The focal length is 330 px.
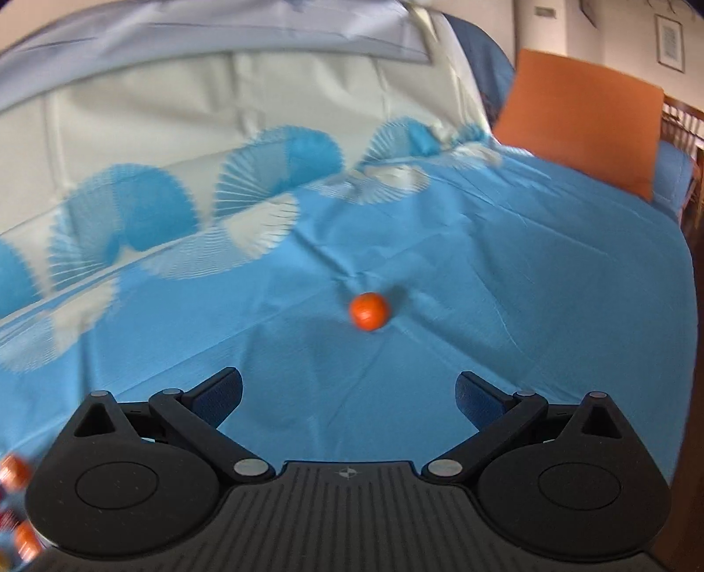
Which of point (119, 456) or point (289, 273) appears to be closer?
point (119, 456)

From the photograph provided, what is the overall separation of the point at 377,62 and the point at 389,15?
12.8 cm

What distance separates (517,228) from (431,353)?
282mm

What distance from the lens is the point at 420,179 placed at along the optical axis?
0.587 meters

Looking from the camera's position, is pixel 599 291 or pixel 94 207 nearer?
pixel 599 291

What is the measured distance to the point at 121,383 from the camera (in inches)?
9.96

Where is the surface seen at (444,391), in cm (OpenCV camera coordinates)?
(7.3, 7.4, 24.1)

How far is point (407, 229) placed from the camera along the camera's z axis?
44.4 centimetres

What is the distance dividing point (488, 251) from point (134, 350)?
0.428 m

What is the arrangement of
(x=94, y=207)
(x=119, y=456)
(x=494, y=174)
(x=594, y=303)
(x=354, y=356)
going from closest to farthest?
1. (x=119, y=456)
2. (x=354, y=356)
3. (x=594, y=303)
4. (x=94, y=207)
5. (x=494, y=174)

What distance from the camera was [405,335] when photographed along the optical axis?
29.3 centimetres

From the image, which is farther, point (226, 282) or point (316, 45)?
point (316, 45)

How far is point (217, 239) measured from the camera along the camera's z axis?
0.450 metres

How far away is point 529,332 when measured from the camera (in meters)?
0.281

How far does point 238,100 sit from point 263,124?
64 mm

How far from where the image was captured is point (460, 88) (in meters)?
0.753

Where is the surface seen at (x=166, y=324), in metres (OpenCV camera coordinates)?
(-0.200, 0.032, 0.318)

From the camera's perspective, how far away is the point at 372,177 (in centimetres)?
59.6

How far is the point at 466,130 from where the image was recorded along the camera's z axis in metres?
0.803

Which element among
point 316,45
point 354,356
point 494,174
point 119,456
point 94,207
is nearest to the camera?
point 119,456

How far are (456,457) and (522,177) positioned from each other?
2.323 feet

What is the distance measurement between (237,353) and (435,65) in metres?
0.825

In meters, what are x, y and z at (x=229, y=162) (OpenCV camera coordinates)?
(-0.198, -0.218, 0.485)
